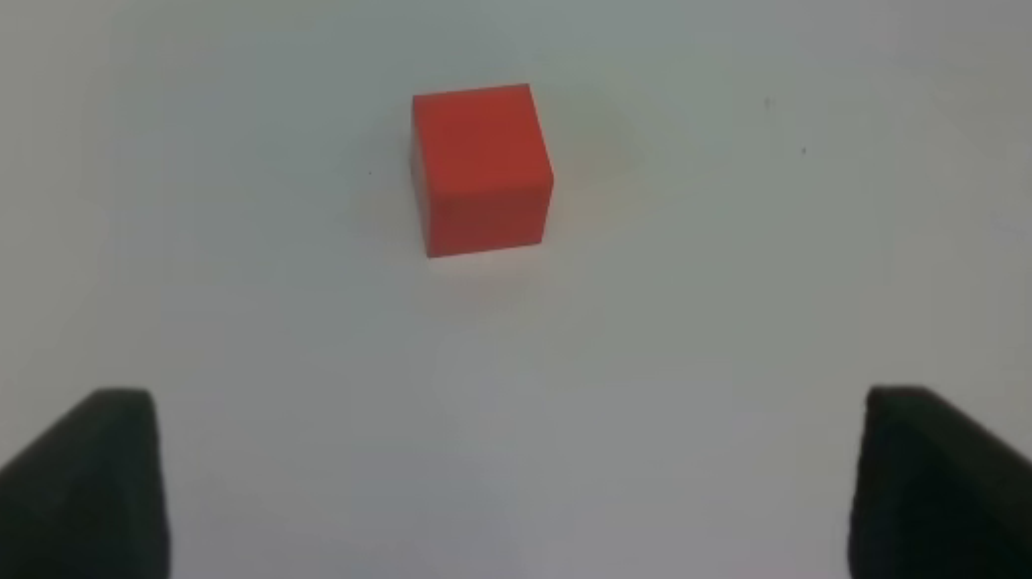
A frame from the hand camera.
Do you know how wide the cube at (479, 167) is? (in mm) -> Around 42 millimeters, I'd say.
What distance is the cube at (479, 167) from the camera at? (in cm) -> Looks like 38 centimeters.
